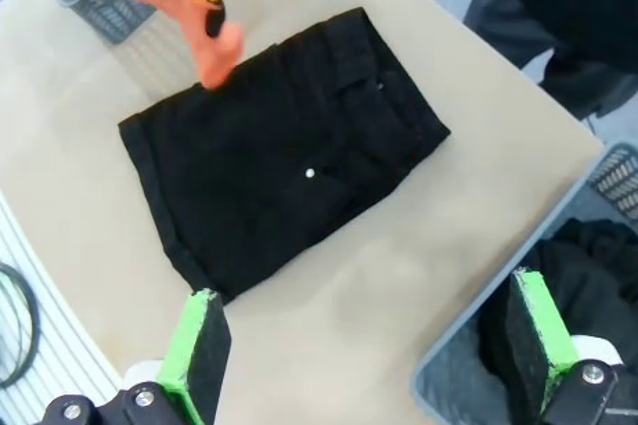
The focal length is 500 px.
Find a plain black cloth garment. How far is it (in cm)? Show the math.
Location: (259, 164)
Opposite edges: (155, 223), (406, 75)
Size in pixels = √((406 - 155)² + (223 - 75)²) = 291 px
Real size ≈ 32.8 cm
Distance = focal length × real size / size in pixels = 500 × 32.8 / 291 = 56.4 cm
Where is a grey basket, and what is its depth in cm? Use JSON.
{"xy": [626, 188], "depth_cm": 49.2}
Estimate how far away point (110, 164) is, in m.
0.564
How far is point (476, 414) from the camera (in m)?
0.485
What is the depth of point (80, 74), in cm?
59.7
